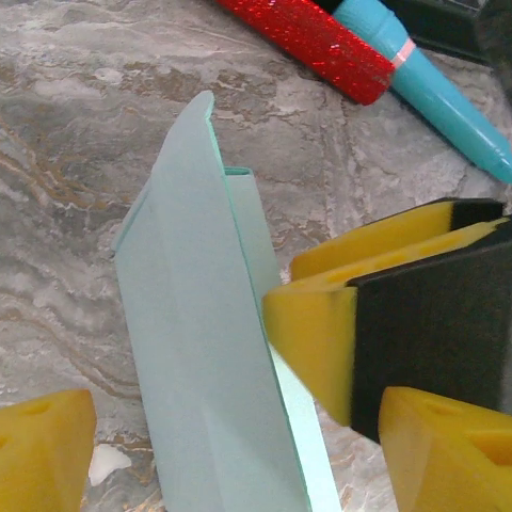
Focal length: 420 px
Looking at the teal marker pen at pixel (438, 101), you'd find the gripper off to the left in this shot.
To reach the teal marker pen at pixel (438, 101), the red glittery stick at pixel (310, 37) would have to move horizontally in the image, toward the right.
